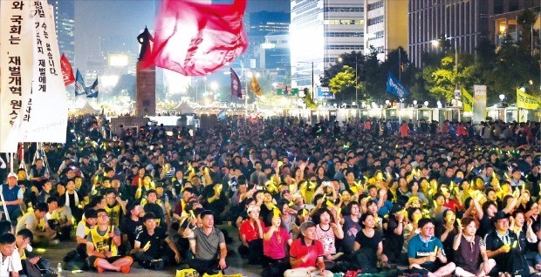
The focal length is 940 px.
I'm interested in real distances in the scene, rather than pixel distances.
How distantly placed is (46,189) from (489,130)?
84.4ft

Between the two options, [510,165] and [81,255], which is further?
[510,165]

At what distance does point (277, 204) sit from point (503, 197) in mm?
3581

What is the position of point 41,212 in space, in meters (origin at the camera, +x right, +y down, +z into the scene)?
(-3.57, 1.15, 14.71)

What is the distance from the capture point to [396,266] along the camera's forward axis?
13.2 m

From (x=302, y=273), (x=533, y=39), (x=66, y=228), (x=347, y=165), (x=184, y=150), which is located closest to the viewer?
(x=302, y=273)

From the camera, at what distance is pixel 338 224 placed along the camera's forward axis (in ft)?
43.7

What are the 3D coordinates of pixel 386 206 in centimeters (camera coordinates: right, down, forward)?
(185, 107, 1502)

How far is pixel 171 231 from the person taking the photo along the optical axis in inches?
627

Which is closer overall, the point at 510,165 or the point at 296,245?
the point at 296,245

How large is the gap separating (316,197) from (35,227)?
175 inches

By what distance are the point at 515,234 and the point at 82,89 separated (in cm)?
4240

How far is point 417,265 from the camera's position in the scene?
1234 centimetres

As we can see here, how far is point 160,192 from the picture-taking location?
53.5 ft

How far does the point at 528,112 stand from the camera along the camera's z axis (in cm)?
4656

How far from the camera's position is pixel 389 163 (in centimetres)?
2170

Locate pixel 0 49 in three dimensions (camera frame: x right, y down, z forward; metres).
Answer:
(-3.35, -1.11, 11.72)

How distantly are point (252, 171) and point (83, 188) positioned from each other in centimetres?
527

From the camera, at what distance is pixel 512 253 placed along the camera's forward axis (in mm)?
12648

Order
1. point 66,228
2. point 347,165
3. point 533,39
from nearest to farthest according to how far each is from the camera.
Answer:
point 66,228 → point 347,165 → point 533,39

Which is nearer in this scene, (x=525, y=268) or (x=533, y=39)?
(x=525, y=268)

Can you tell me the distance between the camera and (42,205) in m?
14.7

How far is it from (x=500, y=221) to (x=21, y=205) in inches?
320
